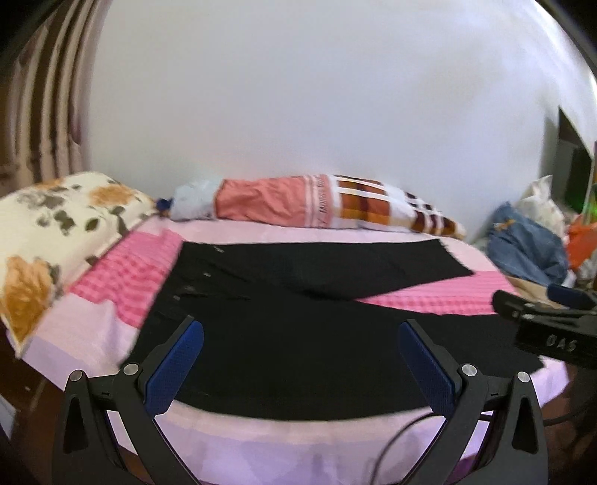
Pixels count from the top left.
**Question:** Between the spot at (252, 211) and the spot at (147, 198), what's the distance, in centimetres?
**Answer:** 35.9 centimetres

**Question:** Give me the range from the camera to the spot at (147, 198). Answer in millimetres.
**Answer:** 613 millimetres

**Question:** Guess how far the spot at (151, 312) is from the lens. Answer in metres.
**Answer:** 0.317 metres

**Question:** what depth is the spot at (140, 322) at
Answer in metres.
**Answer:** 0.301 metres

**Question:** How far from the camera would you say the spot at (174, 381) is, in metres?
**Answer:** 0.073 metres

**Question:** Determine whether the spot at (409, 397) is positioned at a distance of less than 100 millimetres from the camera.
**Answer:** no

